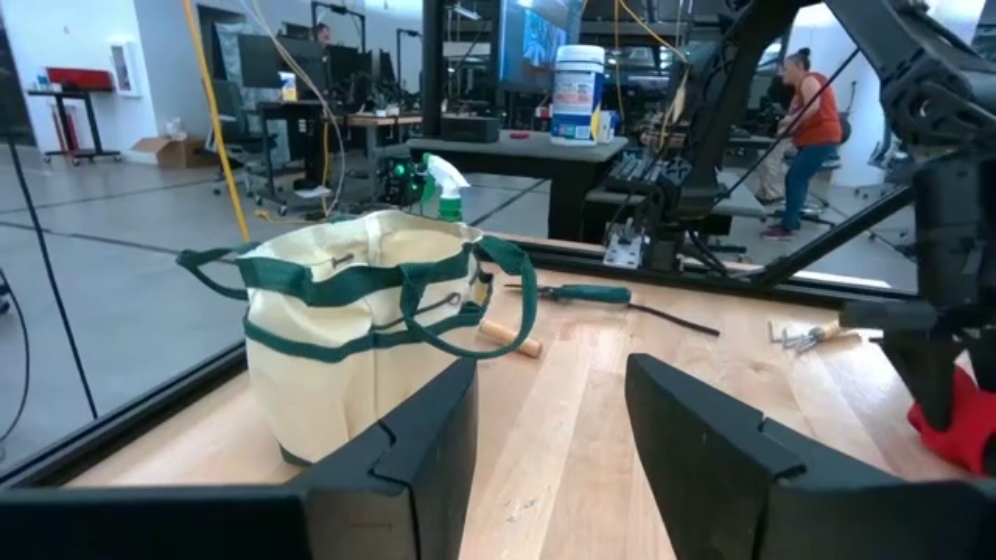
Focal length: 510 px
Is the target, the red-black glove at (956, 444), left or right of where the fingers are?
right
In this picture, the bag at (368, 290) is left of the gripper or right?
left
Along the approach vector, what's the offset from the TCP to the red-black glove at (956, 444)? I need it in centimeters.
21.8
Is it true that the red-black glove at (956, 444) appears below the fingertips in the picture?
yes
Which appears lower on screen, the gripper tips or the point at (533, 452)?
the point at (533, 452)
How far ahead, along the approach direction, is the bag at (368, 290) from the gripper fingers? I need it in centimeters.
20.5
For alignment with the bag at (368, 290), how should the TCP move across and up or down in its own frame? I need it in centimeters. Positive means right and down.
-9.7, 5.8
